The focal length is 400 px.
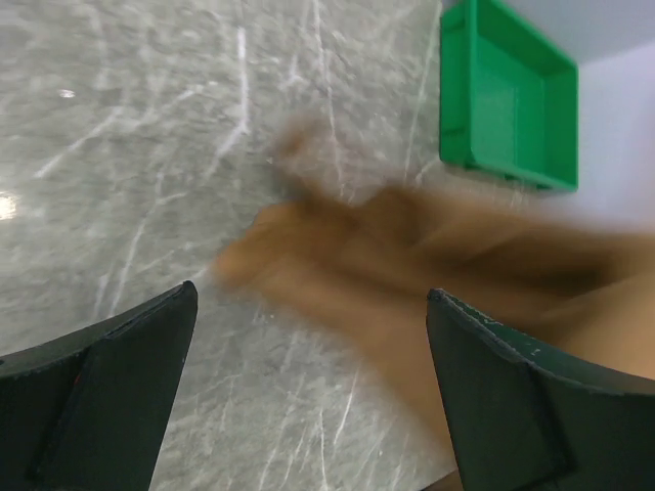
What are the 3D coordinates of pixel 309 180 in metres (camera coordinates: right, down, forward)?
(-0.018, -0.074, 0.437)

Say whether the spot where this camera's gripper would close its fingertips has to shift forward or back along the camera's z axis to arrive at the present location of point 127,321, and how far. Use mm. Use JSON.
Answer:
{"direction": "back", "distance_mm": 46}

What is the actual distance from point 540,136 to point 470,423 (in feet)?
2.732

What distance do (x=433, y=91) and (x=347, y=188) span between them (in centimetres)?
22.8

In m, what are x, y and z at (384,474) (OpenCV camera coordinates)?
(0.074, 0.289, 0.508)

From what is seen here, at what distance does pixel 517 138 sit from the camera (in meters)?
0.729

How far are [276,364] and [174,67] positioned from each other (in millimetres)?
296

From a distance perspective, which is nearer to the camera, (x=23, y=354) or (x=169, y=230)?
(x=23, y=354)

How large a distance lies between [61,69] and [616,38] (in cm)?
82.2

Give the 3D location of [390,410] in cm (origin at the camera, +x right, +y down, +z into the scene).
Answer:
(8.3, 21.0, 51.5)

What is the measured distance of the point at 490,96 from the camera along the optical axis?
672mm

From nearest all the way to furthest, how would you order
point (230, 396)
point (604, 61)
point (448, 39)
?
point (230, 396) < point (448, 39) < point (604, 61)

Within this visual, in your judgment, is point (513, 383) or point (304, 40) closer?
point (513, 383)

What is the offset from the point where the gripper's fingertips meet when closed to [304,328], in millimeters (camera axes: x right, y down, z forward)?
(-17, 69, 281)

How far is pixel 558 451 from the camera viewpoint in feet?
0.214

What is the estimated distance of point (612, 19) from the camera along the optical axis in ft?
2.065

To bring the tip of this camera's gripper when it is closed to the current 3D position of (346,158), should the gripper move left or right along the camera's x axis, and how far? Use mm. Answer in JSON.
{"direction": "right", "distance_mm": 30}

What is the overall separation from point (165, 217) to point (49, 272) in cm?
9.4

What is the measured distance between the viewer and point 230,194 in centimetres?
37.9

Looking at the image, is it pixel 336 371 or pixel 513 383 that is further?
pixel 336 371

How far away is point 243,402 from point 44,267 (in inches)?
8.19

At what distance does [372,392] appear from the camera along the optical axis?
0.495m

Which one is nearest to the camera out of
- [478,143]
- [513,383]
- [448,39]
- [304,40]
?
[513,383]

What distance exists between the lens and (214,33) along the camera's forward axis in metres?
0.369

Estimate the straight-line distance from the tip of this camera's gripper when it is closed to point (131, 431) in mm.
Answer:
71

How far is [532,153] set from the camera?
30.16 inches

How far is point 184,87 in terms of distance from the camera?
0.352 m
